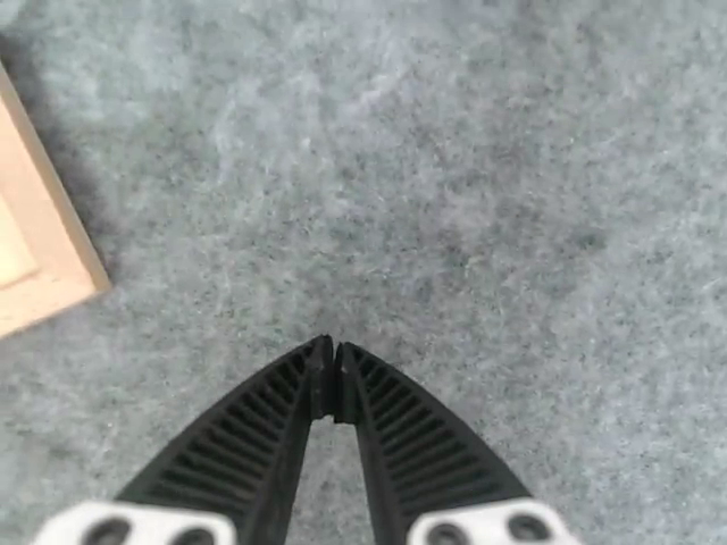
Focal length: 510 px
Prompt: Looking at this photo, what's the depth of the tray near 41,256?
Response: 4.8 in

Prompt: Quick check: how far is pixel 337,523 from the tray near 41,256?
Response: 4.0 in

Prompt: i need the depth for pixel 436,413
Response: 3.9 in

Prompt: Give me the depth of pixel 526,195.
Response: 5.6 in

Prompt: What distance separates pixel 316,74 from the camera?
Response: 5.3 in

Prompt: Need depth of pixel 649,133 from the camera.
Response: 5.7 in

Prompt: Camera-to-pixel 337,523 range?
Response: 5.6 in

